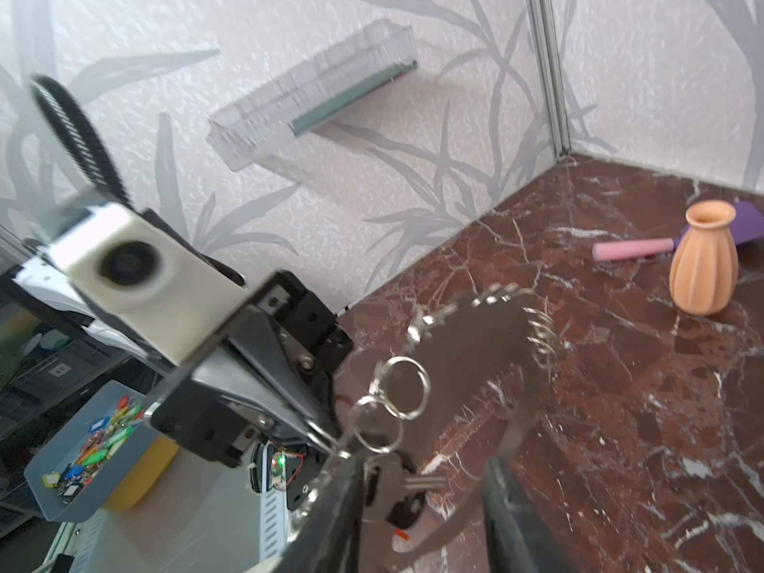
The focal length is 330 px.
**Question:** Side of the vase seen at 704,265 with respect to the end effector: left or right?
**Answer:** right

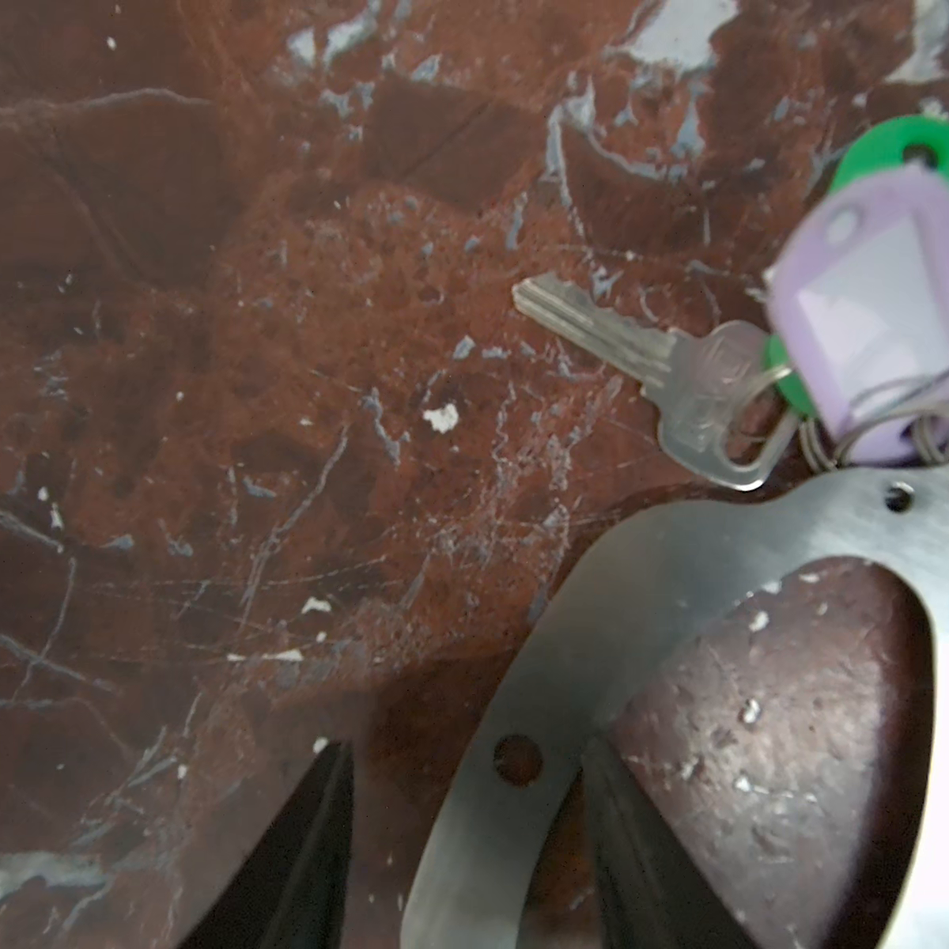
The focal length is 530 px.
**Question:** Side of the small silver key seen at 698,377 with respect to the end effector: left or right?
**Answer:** right

